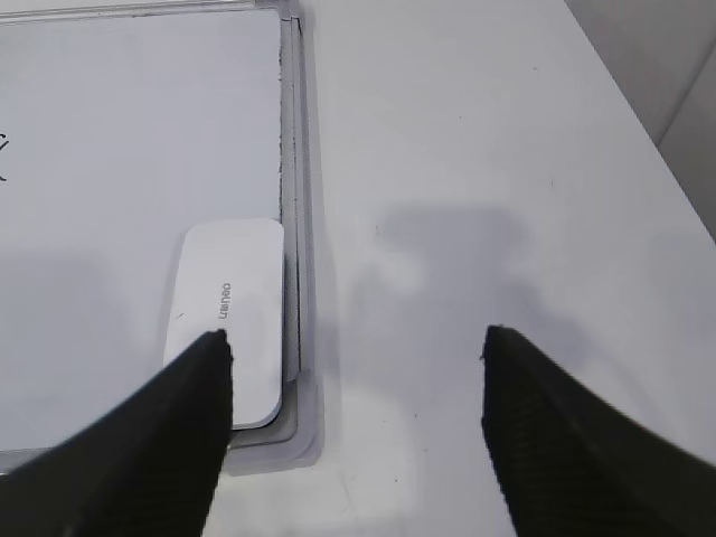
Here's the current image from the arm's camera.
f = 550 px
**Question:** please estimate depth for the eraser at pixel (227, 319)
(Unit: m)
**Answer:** 0.298

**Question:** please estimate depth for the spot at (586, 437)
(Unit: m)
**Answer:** 0.078

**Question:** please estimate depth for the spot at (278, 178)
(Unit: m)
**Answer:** 0.393

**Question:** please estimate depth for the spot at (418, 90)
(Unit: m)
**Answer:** 0.465

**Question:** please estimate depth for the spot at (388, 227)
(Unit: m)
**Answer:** 0.376

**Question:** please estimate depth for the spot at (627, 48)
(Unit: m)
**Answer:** 0.518

